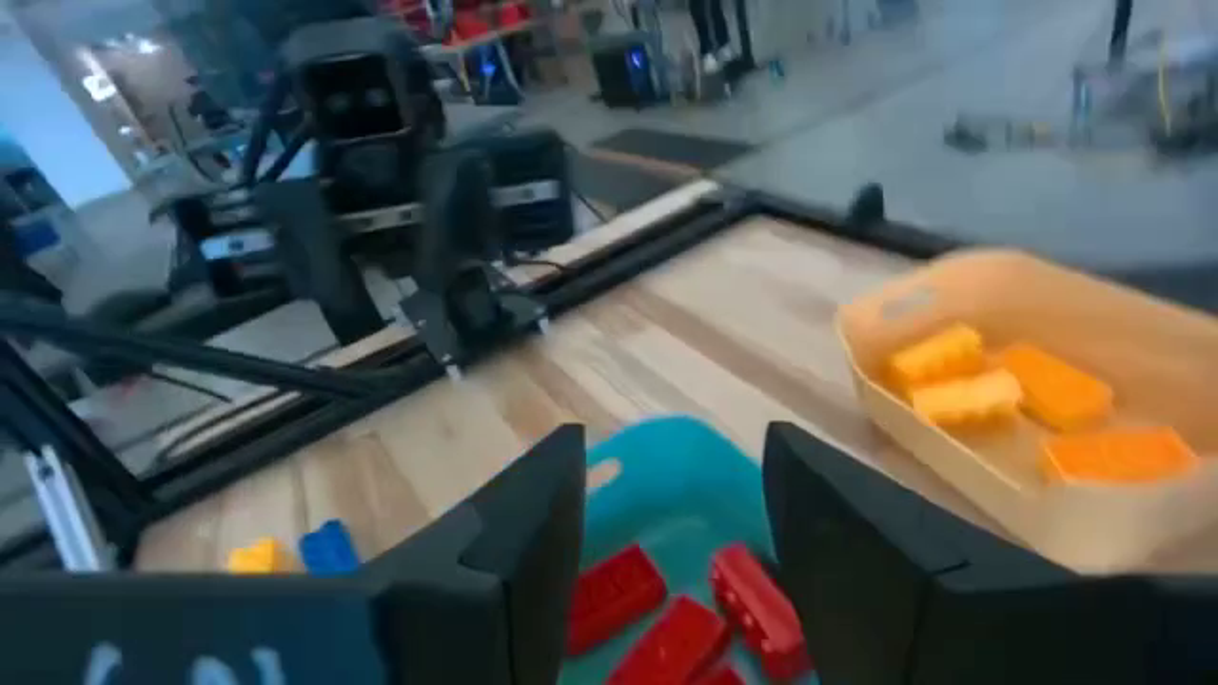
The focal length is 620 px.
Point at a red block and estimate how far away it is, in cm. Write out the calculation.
Position in the image: (619, 587)
Edge pixels: (587, 572), (622, 627)
Apparent span = √((622 − 587)² + (627 − 572)²) = 65 px
True span ≈ 3.5 cm
Distance = focal length × true span ÷ apparent span = 620 × 3.5 ÷ 65 = 33.4 cm
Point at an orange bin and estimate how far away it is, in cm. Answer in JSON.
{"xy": [1139, 341], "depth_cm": 35.5}
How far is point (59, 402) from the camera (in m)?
0.494
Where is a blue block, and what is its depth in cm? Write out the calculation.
Position in the image: (328, 550)
Edge pixels: (301, 560), (351, 542)
Apparent span = √((351 − 301)² + (560 − 542)²) = 53 px
True span ≈ 3.7 cm
Distance = focal length × true span ÷ apparent span = 620 × 3.7 ÷ 53 = 43.3 cm
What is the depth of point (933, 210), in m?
2.386
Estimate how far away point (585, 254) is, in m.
0.767
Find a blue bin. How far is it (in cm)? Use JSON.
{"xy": [678, 505], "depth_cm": 38.9}
